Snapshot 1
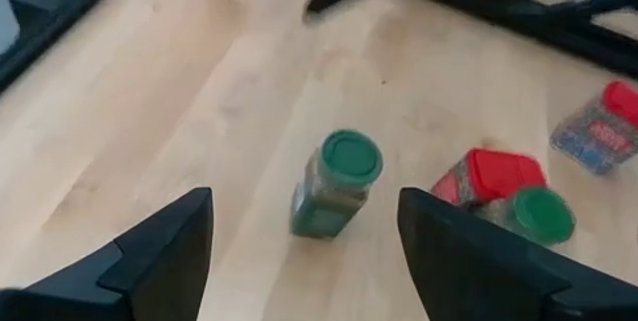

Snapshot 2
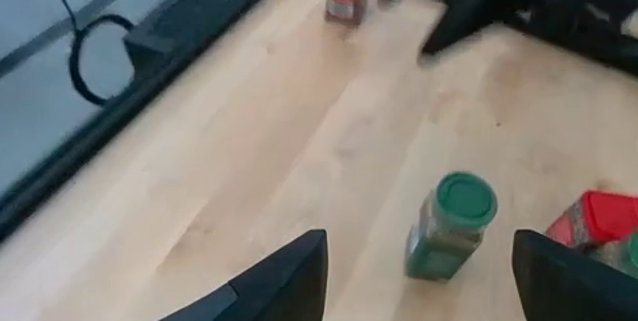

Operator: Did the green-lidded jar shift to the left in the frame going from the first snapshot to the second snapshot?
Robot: no
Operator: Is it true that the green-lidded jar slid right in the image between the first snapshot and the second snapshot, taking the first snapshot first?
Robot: yes
